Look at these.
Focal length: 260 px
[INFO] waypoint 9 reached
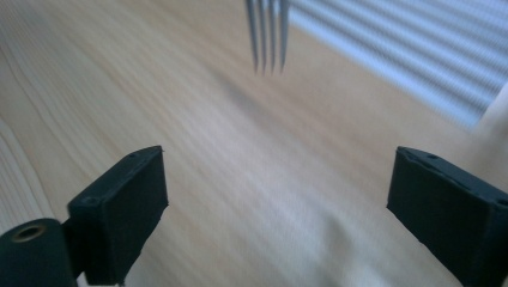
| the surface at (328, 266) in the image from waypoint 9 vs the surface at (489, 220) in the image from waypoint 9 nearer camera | the surface at (489, 220) in the image from waypoint 9 |
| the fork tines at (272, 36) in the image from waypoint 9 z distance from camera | 20.5 cm |
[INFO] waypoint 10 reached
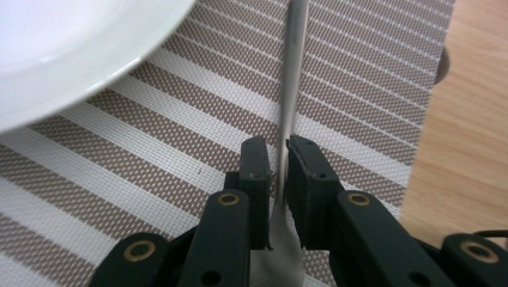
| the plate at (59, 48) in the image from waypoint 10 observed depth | 12.6 cm |
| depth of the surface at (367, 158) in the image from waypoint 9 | 15.1 cm |
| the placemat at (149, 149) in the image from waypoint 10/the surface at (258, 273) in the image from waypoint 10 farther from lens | the placemat at (149, 149) in the image from waypoint 10 |
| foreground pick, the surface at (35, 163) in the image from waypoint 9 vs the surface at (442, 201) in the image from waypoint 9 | the surface at (442, 201) in the image from waypoint 9 |
